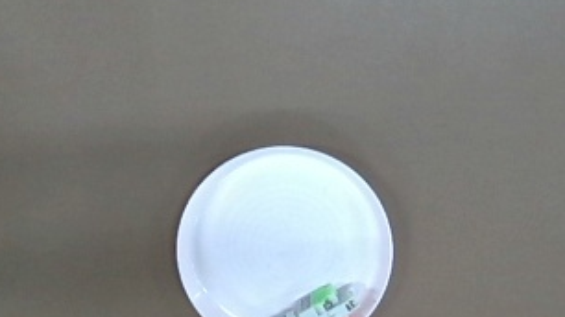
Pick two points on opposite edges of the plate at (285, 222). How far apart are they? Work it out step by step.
Physical size ≈ 18.5 cm
Opposite edges: (178, 250), (392, 250)
Size in the image = 392 − 178 = 214 px
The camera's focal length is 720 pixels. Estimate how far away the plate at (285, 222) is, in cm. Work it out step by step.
Distance from the camera = focal length × physical size ÷ size in the image = 720 × 18.5 ÷ 214 = 62.2 cm
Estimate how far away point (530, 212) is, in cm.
61.8
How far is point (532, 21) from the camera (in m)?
0.59
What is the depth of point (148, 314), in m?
0.64
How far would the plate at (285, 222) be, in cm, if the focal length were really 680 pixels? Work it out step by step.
Distance from the camera = focal length × physical size ÷ size in the image = 680 × 18.5 ÷ 214 = 58.8 cm
